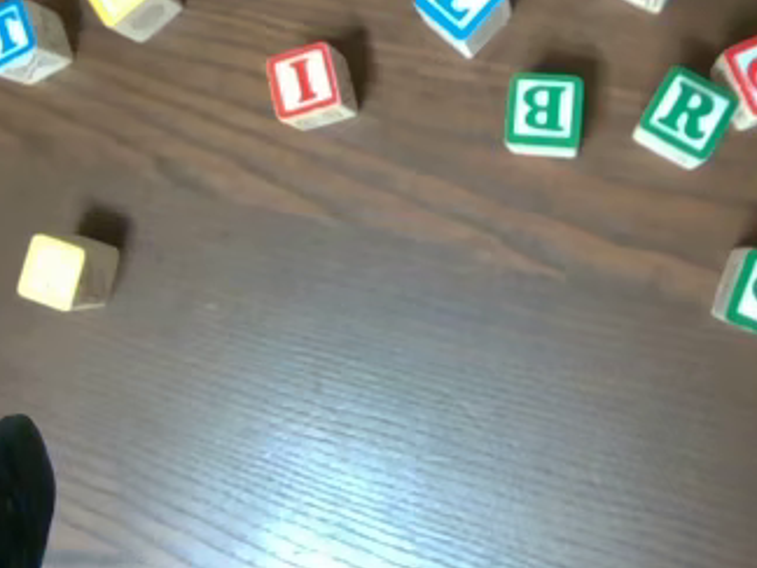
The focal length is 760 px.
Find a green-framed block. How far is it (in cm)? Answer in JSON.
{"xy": [543, 122], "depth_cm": 31.3}
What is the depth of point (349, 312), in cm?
35.4
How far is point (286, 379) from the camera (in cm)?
35.8
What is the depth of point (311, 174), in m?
0.364
